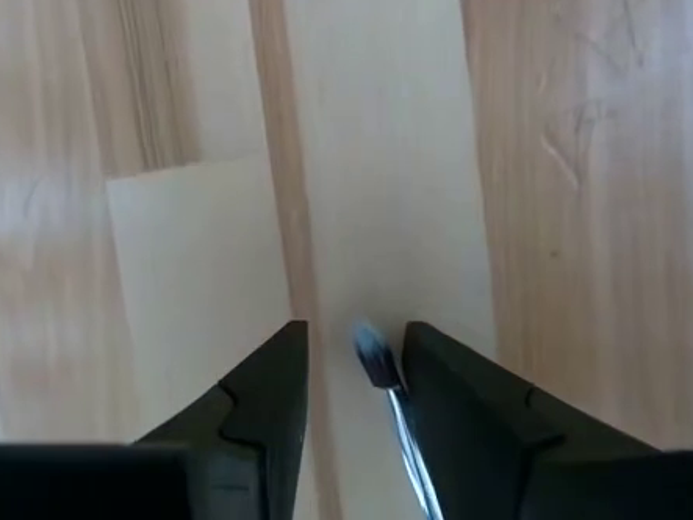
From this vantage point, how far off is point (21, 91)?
Roughly 10.7 centimeters
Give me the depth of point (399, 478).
Roughly 10.3 centimeters
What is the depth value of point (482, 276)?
Roughly 9.3 centimeters
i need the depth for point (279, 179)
Roughly 9.6 centimeters
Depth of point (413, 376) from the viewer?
Roughly 10.0 centimeters
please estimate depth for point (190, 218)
Roughly 10.4 centimeters
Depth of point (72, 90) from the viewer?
Roughly 10.5 centimeters
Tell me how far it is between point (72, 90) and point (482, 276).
Roughly 9.3 centimeters
